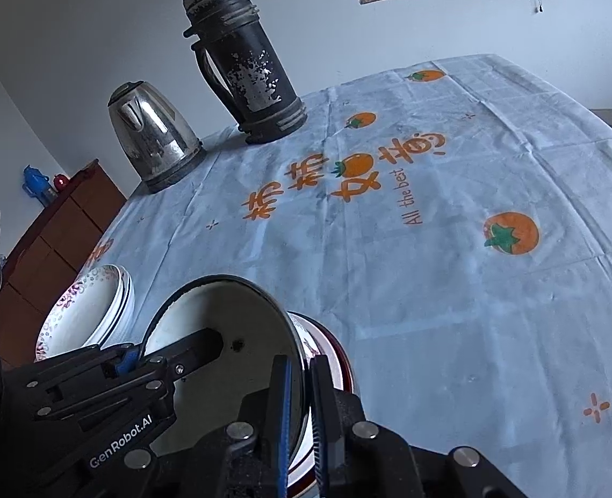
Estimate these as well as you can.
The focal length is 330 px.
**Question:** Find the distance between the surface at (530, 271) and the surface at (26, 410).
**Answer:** 0.32 m

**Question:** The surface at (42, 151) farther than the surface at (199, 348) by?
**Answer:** 1.90 m

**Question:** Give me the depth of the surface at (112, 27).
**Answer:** 1.44 m

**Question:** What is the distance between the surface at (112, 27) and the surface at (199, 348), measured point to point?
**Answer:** 2.24 m

